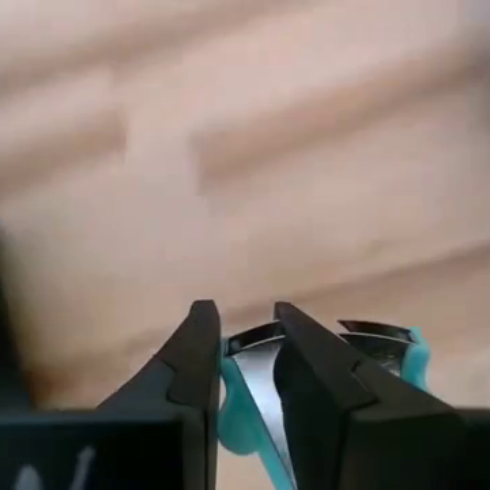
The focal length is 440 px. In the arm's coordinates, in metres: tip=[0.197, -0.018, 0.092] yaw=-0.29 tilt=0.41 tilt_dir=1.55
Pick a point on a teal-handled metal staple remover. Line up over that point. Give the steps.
Teal-handled metal staple remover: pixel (237, 395)
Where the gripper would land: (248, 326)
Error right in the image ≈ -0.002 m
Error up in the image ≈ -0.013 m
Image right, in the arm's axes = (cos(yaw), sin(yaw)) = (cos(-0.29), sin(-0.29)) = (0.958, -0.286)
Image up, in the arm's axes = (-sin(yaw), cos(yaw)) = (0.286, 0.958)
Move = error right · image right + error up · image up = -0.002 · (0.958, -0.286) + (-0.013) · (0.286, 0.958) = (-0.006, -0.012) m
Target = tip + move = (0.197, -0.018) + (-0.006, -0.012) = (0.191, -0.030) m
Length of the move = √((-0.006)² + (-0.012)²) = 0.013 m
Lined up before moving (within 0.02 m)? 0.013 < 0.02, so yes
